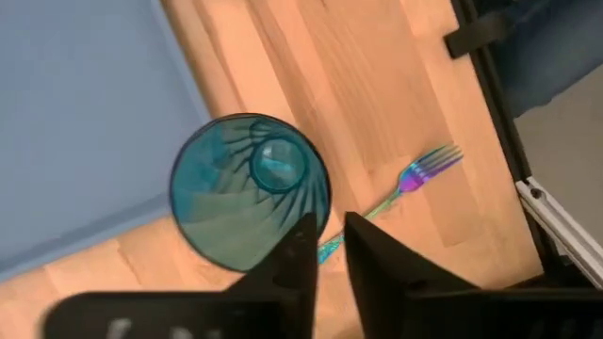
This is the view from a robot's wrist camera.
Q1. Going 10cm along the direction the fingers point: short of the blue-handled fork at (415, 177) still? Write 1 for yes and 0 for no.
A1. 1

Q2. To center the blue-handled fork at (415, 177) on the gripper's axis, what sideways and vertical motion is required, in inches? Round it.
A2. The gripper should go 4in right and 2in down.

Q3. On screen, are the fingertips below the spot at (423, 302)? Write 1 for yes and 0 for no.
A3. 0.

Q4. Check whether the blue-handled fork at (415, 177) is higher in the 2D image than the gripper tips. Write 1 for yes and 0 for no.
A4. 1.

